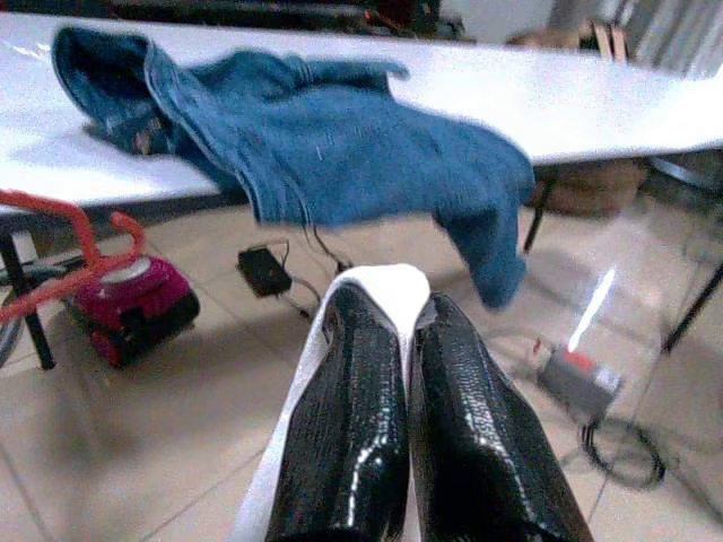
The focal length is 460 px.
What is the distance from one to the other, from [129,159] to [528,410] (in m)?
0.333

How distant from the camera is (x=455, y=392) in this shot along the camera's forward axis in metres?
0.064

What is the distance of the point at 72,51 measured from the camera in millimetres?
301

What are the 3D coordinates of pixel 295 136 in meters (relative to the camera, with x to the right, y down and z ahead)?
(-0.048, -0.095, 0.330)

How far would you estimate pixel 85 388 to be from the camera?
2.989ft

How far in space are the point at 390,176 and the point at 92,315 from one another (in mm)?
820

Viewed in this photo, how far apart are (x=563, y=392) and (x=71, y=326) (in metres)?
1.116

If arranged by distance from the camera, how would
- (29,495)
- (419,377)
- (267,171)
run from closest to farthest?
(419,377) → (267,171) → (29,495)

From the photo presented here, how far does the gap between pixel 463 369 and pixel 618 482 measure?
1.018 m

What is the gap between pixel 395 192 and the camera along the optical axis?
32.3 cm

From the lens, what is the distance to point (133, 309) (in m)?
0.919

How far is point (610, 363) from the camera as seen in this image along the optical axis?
44.24 inches

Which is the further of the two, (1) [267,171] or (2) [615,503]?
(2) [615,503]

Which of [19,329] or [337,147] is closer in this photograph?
[337,147]

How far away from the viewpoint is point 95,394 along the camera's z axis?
90.5cm

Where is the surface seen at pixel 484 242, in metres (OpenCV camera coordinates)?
(0.104, -0.021, 0.387)

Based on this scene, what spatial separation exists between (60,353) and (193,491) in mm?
446

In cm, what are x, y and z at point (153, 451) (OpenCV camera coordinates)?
(-38.1, 33.6, 83.2)

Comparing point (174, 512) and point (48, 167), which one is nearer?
point (48, 167)

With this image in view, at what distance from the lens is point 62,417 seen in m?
0.861

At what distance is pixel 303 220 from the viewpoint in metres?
0.293

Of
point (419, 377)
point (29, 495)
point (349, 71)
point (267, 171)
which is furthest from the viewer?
point (29, 495)

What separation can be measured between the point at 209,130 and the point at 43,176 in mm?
110
